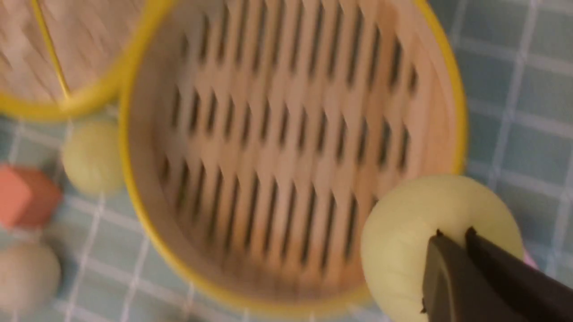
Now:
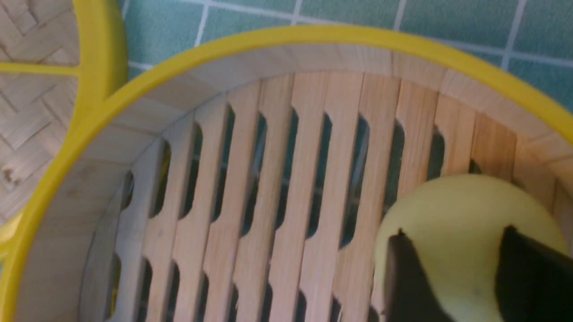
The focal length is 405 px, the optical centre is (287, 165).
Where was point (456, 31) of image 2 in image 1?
out of view
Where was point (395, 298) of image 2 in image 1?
on the gripper
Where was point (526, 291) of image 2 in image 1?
on the gripper
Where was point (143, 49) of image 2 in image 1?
out of view
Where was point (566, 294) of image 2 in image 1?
on the gripper
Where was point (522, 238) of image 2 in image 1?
on the gripper
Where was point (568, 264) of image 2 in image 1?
on the gripper
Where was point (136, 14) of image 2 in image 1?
out of view
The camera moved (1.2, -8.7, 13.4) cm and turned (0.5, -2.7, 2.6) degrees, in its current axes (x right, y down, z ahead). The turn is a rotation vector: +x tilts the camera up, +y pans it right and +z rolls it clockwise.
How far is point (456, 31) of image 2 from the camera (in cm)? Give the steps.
Same point in image 1: out of view, so can't triangulate
Estimated depth ~ 16.5 cm
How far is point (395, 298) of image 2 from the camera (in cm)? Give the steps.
Same point in image 1: it moves with the camera, so can't triangulate
Estimated depth ~ 8.1 cm
